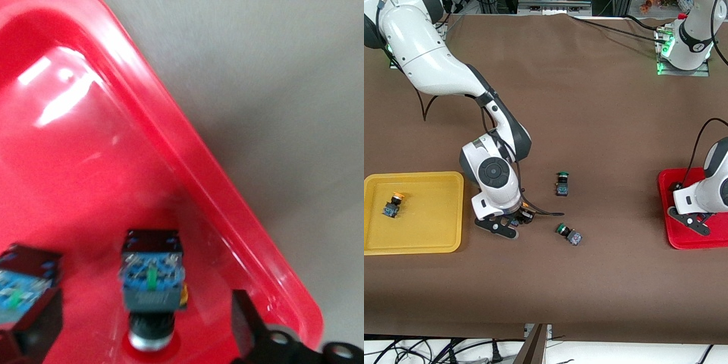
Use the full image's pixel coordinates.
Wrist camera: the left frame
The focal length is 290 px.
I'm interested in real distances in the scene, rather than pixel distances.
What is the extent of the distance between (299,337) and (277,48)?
0.173 meters

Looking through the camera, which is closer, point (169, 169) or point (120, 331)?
point (169, 169)

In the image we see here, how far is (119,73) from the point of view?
127 millimetres

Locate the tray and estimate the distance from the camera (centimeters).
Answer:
(36, 174), 16.3 centimeters

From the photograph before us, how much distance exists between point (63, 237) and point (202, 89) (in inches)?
4.74

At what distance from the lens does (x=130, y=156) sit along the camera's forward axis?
6.52 inches

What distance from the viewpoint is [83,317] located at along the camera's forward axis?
19.7 cm

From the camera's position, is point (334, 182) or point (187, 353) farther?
point (187, 353)

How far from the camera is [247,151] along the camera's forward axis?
0.174m

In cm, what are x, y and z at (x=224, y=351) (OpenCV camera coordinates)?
(3.0, 12.1, 20.9)

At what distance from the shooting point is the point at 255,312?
128 mm

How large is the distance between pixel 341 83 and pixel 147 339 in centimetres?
18.1

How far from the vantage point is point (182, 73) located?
0.156 metres

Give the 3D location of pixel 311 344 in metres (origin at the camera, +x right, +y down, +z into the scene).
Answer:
(0.081, 0.102, 0.187)

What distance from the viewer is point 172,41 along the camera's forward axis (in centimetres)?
15.1

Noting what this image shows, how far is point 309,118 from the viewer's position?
0.561 ft

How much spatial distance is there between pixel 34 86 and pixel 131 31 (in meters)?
0.058

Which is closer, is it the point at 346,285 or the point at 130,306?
the point at 130,306
